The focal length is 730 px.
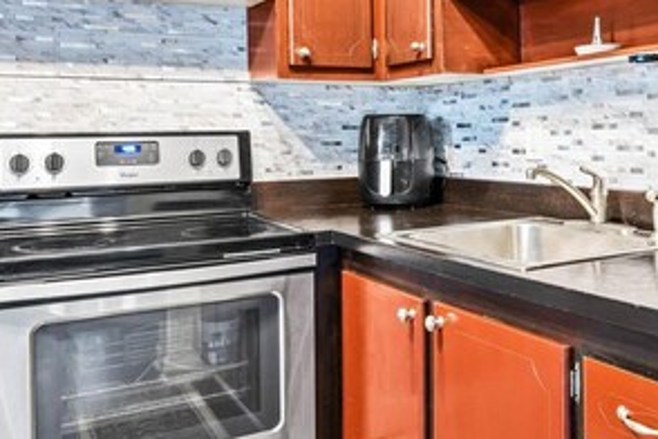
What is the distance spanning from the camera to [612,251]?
5.13ft

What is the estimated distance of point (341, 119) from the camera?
9.15ft

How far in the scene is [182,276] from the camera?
1.94m

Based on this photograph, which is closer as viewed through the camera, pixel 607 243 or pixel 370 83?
pixel 607 243

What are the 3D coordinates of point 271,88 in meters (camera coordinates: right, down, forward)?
(-0.20, -0.47, 2.68)

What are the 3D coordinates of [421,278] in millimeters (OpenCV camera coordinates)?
(222, 137, 1728)

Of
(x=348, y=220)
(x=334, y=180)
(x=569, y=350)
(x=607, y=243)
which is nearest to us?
(x=569, y=350)

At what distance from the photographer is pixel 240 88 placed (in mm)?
2636

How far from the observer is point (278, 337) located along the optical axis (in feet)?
6.81

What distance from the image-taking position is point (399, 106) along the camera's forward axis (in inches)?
114

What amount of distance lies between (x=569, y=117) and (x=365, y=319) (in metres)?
0.86

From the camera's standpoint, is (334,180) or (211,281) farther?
(334,180)

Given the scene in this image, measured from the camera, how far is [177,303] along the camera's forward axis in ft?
6.40

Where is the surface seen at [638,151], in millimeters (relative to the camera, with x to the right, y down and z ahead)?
(843, -183, 1882)

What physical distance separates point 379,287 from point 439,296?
0.94ft

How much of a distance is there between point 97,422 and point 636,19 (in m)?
1.72

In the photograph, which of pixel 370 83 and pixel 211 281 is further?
pixel 370 83

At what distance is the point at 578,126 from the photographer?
2106 mm

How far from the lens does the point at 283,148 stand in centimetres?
271

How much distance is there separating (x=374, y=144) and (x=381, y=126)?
2.8 inches

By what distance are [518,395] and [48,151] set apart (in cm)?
162

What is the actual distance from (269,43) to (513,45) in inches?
31.9

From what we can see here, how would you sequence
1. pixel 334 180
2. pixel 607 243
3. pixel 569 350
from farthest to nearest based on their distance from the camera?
pixel 334 180 → pixel 607 243 → pixel 569 350
